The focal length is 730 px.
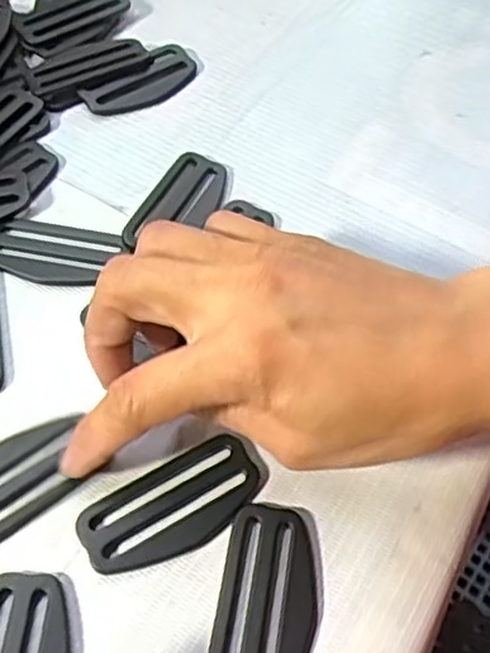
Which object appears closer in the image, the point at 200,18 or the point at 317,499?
the point at 317,499

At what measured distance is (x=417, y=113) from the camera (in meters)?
0.35

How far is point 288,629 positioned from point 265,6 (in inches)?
12.26

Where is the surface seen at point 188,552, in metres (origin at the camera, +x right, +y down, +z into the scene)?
(-0.018, 0.071, 0.235)

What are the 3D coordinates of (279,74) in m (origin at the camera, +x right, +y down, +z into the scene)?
(0.017, -0.128, 0.361)

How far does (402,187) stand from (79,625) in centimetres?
21.4

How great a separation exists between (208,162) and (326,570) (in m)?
0.18

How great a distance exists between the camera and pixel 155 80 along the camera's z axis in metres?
0.35

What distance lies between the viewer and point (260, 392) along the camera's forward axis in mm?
200

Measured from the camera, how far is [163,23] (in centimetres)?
37.6

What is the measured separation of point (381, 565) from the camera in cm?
23.5

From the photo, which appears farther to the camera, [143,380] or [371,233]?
[371,233]

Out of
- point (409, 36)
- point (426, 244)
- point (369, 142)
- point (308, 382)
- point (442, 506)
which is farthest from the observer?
point (409, 36)

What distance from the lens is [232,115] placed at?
34.3 cm

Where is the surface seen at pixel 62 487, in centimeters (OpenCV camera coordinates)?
(-6.0, 5.3, 24.4)

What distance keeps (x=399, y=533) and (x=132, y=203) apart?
172 mm

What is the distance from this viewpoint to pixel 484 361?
8.05 inches

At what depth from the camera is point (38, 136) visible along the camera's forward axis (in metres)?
0.33

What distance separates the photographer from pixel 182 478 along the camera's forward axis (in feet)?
0.81

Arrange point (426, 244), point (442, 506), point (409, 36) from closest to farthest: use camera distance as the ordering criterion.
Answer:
point (442, 506) → point (426, 244) → point (409, 36)

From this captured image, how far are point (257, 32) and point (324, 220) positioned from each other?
134 millimetres

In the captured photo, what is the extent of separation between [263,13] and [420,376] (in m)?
0.26

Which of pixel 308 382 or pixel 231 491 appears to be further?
pixel 231 491
